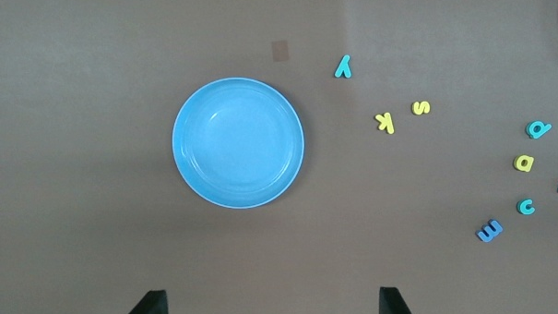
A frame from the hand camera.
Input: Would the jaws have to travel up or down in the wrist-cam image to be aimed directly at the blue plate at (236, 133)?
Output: Up.
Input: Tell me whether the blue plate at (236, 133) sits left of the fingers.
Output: Yes.
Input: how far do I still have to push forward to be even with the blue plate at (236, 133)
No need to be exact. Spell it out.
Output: Three hundred ninety-four millimetres.
